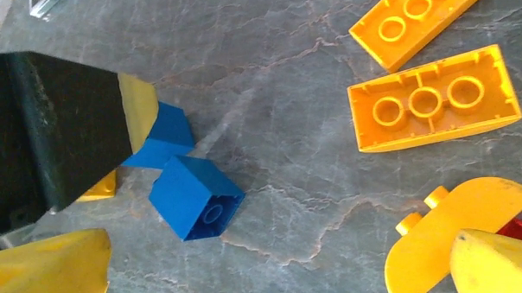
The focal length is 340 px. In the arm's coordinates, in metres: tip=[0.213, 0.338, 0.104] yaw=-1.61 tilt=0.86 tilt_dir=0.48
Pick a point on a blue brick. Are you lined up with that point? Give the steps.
Blue brick: at (194, 195)
Where the gripper would land, going straight down: (368, 231)
Gap right in the image ≈ -0.083 m
Gap up in the image ≈ 0.018 m
Image right, in the arm's axes = (cos(yaw), sin(yaw)) = (cos(-1.61), sin(-1.61)) = (-0.039, -0.999)
Image up, in the arm's axes = (-sin(yaw), cos(yaw)) = (0.999, -0.039)
Move = gap right × image right + gap up × image up = -0.083 × (-0.039, -0.999) + 0.018 × (0.999, -0.039) = (0.021, 0.082) m
Target = tip + move = (0.213, 0.338) + (0.021, 0.082) = (0.234, 0.420) m
Distance to move = √(0.021² + 0.082²) = 0.085 m
Lined up (within 0.02 m)? 0.085 ≥ 0.02, so no
